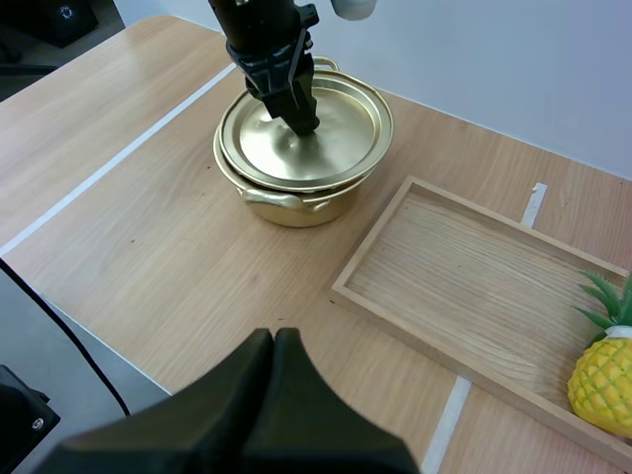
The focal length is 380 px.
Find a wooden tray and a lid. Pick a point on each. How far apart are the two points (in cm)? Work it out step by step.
Wooden tray: at (468, 285), depth ≈ 35.3 cm
Lid: at (352, 138), depth ≈ 36.8 cm
Difference across the image ≈ 17.6 cm
Depth difference = 36.8 - 35.3 = 1.5 cm
Straight-line distance = sqrt(difference across the image^2 + depth difference^2) = sqrt(17.6^2 + 1.5^2) = 17.7 cm
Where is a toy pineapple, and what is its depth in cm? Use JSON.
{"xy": [599, 384], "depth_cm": 25.9}
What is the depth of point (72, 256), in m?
0.384
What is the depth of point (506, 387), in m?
0.290
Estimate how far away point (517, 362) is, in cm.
31.4
